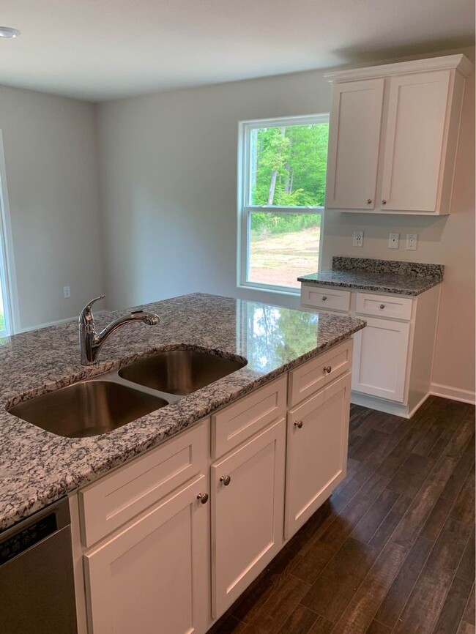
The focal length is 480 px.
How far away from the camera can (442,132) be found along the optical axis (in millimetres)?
3068

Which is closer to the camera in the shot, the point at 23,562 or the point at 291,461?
the point at 23,562

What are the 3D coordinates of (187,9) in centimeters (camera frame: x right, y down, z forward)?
(-27, -169, 260)

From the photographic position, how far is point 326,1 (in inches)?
97.1

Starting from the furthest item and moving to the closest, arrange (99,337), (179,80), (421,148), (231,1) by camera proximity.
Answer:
(179,80) → (421,148) → (231,1) → (99,337)

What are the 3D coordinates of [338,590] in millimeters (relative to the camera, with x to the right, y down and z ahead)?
(394, 1069, 1858)

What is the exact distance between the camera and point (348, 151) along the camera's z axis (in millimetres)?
3443

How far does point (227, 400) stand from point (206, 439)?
13cm

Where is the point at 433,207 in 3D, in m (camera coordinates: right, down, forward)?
(1.31, -0.73, 3.19)

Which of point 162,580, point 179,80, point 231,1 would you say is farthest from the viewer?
point 179,80

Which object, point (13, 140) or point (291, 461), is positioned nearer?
point (291, 461)

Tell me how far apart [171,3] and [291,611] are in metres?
2.92

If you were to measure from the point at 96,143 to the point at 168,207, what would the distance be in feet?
4.35

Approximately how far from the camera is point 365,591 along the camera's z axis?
73.1 inches

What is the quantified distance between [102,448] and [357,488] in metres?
1.81

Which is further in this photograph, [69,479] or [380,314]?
[380,314]

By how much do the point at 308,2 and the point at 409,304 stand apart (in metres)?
1.84

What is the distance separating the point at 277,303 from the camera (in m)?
4.43

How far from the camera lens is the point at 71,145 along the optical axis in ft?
17.1

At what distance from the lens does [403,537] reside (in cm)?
216

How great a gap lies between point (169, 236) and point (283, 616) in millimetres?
3954

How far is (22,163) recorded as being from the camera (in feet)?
15.7

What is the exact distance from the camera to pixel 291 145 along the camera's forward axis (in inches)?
163
